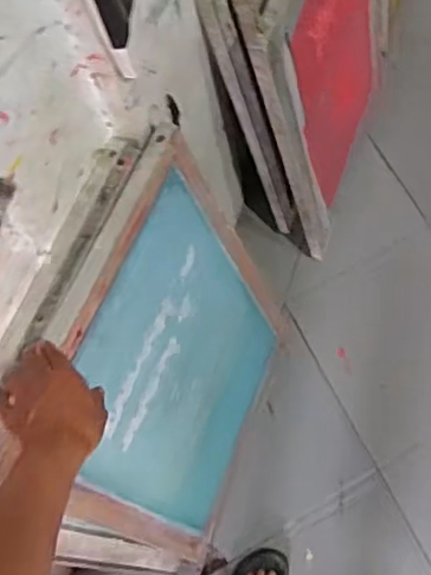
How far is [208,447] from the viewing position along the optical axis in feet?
4.216

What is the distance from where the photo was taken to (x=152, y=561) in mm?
1223

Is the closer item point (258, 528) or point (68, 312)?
point (68, 312)

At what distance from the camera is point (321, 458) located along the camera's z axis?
145.9cm

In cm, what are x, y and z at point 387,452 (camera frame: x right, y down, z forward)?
(41.2, 38.4, 162.3)

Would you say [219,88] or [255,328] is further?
[255,328]

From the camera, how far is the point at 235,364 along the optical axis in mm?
1291

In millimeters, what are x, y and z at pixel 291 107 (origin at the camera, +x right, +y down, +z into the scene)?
(126, -297, 1084)

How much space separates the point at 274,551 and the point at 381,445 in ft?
1.226

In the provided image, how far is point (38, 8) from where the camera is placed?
656mm

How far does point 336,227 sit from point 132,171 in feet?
2.670

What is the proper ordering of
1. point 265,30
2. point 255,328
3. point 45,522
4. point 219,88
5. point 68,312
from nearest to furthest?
point 45,522, point 68,312, point 265,30, point 219,88, point 255,328

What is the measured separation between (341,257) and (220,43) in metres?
0.731

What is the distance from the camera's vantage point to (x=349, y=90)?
1.448m

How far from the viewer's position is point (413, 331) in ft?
5.268

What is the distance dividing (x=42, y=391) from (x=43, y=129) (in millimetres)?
273

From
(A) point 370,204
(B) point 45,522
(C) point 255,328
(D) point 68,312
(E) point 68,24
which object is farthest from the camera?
(A) point 370,204

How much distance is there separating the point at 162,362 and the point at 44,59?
48.6cm

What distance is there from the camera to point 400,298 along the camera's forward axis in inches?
63.04

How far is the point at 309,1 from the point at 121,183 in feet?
1.521

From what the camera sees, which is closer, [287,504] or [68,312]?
[68,312]

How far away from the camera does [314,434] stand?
4.832 ft

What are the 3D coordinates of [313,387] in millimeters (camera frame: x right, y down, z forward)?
(216, 211, 1491)
